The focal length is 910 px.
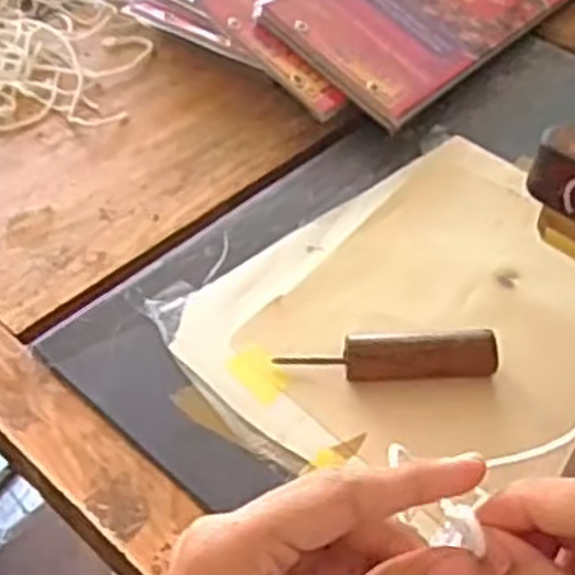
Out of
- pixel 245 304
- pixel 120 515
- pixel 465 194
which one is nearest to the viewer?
pixel 120 515

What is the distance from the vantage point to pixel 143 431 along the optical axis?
0.39 m

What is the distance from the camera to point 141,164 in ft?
1.70

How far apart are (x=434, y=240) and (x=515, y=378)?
0.10m

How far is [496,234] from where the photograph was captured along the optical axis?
1.554ft

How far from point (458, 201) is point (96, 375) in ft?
0.71

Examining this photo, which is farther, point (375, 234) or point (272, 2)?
point (272, 2)

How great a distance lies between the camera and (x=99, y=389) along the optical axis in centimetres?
40.1

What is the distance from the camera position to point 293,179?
1.664ft

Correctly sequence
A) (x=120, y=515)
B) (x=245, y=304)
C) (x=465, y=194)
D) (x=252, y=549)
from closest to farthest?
(x=252, y=549) < (x=120, y=515) < (x=245, y=304) < (x=465, y=194)

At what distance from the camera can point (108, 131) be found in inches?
21.18

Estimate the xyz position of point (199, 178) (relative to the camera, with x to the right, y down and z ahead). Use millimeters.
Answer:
(-49, -61, 510)

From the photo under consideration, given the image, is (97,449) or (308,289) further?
(308,289)

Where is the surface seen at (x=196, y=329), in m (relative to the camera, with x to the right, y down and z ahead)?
(-0.043, 0.020, 0.422)

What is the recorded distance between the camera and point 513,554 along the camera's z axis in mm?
264

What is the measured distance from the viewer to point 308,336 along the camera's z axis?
16.60 inches

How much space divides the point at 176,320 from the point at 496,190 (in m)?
0.19

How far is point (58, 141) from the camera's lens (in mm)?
528

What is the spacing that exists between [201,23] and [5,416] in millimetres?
274

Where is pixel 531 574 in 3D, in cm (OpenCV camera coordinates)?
(6.9, 8.1, 26.0)

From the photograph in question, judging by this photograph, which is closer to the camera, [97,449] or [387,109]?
[97,449]

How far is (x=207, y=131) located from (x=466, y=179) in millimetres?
154

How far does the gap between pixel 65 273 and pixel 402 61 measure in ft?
0.78
